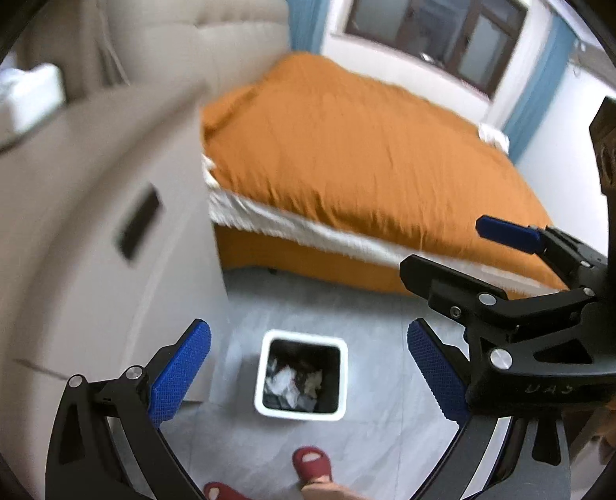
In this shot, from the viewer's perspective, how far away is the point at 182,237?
31.2cm

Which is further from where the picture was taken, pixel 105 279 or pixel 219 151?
pixel 219 151

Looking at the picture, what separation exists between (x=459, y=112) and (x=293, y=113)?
6.762ft

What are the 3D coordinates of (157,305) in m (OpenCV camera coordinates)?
(-0.189, 0.069, 0.257)

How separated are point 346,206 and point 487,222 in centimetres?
43.5

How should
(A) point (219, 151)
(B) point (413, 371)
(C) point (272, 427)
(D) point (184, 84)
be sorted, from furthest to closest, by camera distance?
(B) point (413, 371), (C) point (272, 427), (A) point (219, 151), (D) point (184, 84)

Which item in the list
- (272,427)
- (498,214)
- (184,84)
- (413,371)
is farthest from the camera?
(413,371)

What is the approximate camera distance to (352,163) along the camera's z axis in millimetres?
653

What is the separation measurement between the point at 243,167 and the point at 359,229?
325 mm

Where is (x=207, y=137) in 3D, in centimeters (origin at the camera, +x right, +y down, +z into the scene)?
(-26.1, -29.9, 55.2)

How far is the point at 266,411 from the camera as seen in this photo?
1.435ft

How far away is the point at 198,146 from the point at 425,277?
31.4 cm

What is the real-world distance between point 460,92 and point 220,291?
2.56 metres

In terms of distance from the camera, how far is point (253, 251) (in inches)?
29.07

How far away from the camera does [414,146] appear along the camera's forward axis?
83.3 cm

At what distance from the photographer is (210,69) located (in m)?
0.53

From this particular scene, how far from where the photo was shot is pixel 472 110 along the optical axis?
1716mm

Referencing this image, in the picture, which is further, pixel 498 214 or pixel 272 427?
pixel 498 214

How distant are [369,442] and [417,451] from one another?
228mm

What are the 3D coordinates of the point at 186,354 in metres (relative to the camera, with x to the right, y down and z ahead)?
(-0.049, 0.042, 0.083)

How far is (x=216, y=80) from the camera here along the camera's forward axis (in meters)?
0.59

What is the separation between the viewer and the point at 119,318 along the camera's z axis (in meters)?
0.17

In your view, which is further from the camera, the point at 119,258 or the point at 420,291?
the point at 119,258
